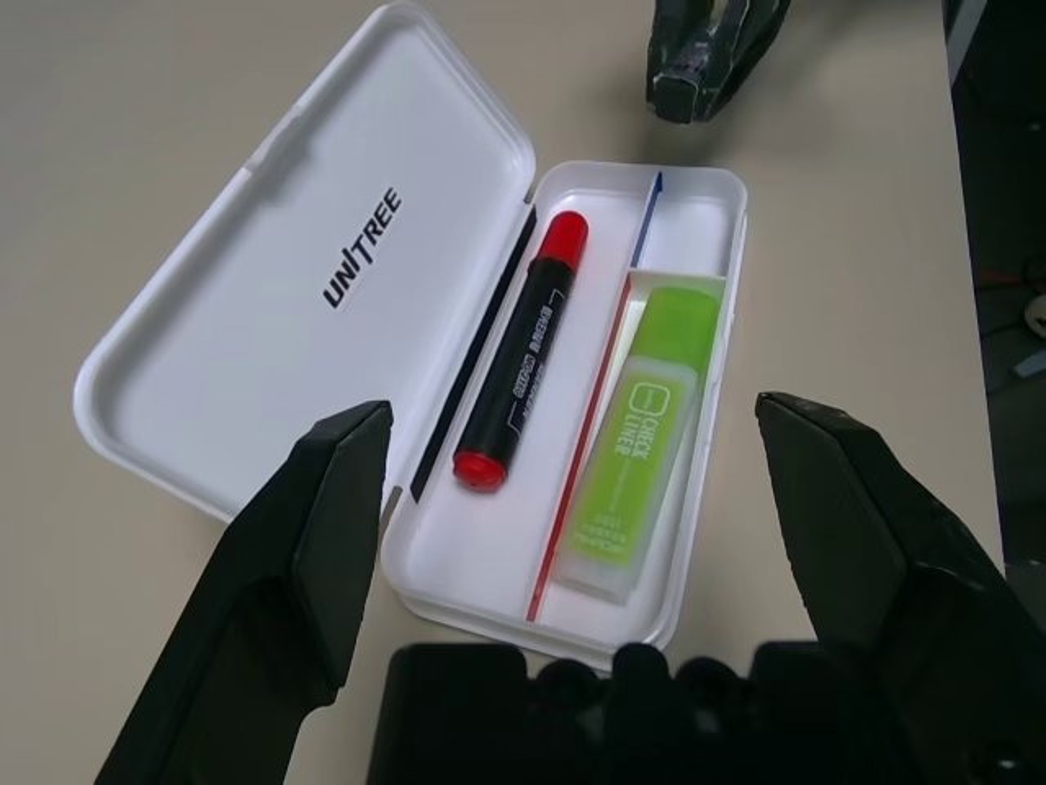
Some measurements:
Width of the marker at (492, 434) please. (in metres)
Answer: about 0.017 metres
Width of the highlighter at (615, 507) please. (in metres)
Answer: about 0.025 metres
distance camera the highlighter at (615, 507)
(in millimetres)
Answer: about 190 millimetres
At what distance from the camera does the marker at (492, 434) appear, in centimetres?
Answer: about 20.8 centimetres
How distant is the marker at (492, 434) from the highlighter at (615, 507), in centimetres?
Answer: about 4.6 centimetres
